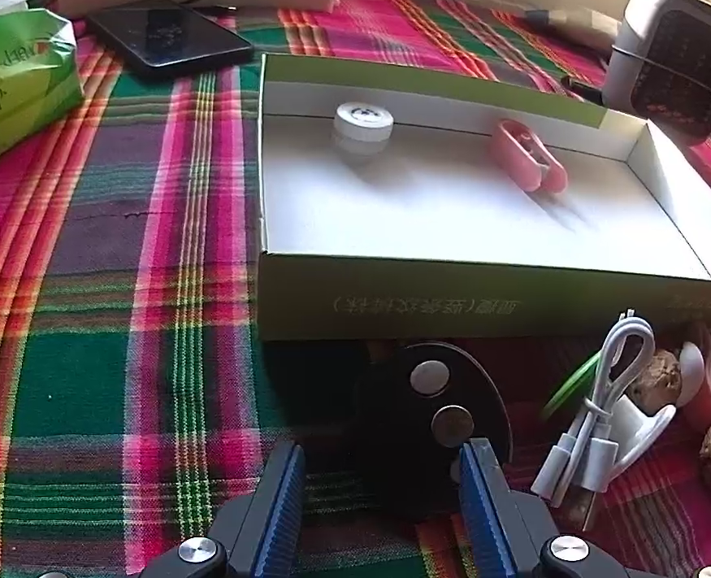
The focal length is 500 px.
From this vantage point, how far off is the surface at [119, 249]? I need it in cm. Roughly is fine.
17 centimetres
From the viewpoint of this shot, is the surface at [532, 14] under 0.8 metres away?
Yes
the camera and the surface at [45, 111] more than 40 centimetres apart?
No
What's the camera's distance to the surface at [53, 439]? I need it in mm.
119 millimetres
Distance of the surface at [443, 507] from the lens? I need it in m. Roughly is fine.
0.12 metres
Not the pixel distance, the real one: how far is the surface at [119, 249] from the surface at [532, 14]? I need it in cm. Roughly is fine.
56 centimetres
